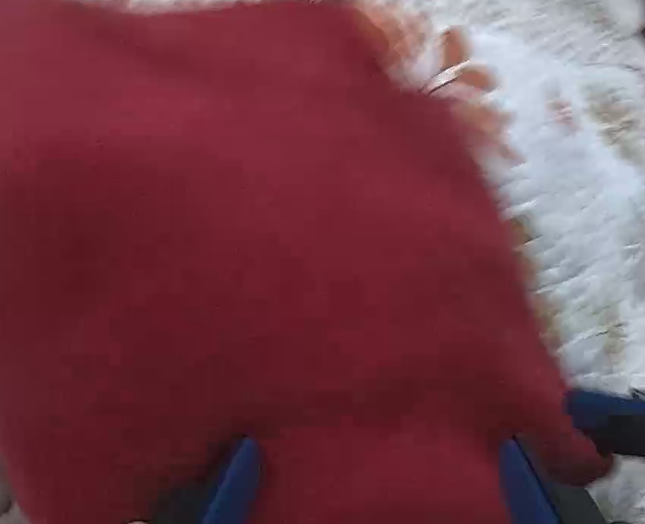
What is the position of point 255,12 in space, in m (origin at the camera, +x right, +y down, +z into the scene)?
(-0.039, -0.135, 0.225)

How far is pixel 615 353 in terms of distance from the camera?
12.06 inches

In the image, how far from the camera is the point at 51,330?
12.0cm

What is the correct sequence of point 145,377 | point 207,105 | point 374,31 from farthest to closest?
point 374,31 > point 207,105 > point 145,377

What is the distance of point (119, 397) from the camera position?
0.399 feet

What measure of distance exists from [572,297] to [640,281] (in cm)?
15.7

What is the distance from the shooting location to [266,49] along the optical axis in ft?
0.693

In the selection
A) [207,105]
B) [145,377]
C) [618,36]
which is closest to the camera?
[145,377]

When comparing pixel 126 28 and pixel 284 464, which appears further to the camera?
pixel 126 28

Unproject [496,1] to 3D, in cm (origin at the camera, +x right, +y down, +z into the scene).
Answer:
(16.8, -27.8, 40.8)

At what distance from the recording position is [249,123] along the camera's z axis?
6.96 inches

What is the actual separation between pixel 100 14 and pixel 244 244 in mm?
140

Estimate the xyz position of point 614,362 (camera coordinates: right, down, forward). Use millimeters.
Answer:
(222, 72, 302)

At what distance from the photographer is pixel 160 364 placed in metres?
0.131

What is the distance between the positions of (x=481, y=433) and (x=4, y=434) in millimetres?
168

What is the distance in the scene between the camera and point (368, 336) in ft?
0.529

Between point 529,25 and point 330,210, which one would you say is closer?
point 330,210

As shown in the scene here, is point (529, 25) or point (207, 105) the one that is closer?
point (207, 105)

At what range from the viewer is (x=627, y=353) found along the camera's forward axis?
32.0cm

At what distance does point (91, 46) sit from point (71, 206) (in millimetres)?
84

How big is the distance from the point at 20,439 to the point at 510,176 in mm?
301

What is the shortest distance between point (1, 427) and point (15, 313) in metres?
0.033

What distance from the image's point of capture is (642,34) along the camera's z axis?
749mm
